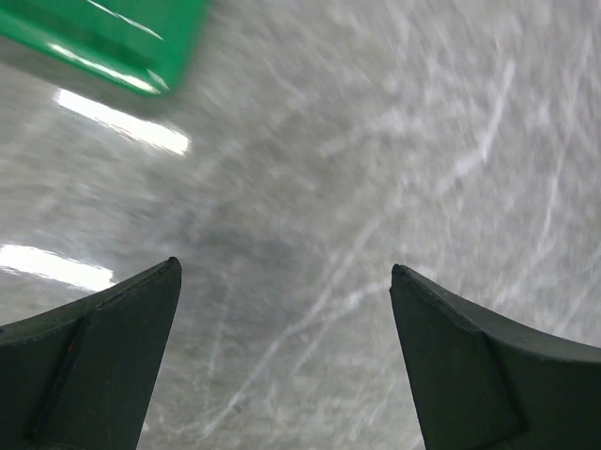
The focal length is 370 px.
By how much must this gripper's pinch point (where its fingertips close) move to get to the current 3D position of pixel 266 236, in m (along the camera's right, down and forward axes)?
(-0.020, -0.010, 0.141)

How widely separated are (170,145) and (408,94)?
203mm

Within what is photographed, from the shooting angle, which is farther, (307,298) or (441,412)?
(307,298)

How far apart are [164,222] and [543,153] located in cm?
38.6

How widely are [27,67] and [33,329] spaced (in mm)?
214

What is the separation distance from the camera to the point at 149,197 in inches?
10.05

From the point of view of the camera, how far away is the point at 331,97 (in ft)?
0.962

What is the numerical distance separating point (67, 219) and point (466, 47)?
35.7cm

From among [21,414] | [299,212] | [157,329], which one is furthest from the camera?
[299,212]

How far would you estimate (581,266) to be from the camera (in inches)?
17.33

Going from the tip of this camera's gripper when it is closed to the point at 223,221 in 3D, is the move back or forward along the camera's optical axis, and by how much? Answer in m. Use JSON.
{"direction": "forward", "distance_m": 0.127}

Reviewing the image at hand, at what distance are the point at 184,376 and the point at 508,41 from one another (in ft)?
1.374

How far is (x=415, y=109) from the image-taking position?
32.3 centimetres

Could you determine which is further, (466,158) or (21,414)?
(466,158)

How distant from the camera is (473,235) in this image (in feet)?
1.210

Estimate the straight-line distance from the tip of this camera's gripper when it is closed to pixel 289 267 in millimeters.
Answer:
153

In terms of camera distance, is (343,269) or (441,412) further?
(343,269)

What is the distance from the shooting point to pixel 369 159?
1.028 ft

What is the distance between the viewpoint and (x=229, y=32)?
0.847 feet

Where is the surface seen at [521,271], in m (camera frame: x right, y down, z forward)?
(0.245, 0.049, 0.402)

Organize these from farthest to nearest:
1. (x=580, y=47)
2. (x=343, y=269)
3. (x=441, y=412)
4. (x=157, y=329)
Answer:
(x=580, y=47) > (x=343, y=269) > (x=157, y=329) > (x=441, y=412)

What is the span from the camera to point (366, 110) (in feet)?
1.003

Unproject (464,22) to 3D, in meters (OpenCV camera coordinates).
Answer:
(0.149, -0.185, 0.328)

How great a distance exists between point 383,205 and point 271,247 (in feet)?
0.353

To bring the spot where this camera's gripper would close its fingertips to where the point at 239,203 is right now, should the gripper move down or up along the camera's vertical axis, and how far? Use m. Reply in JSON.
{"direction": "up", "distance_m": 0.035}

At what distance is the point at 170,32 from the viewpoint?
9.46 inches

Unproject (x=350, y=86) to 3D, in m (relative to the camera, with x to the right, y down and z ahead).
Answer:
(0.042, -0.114, 0.298)
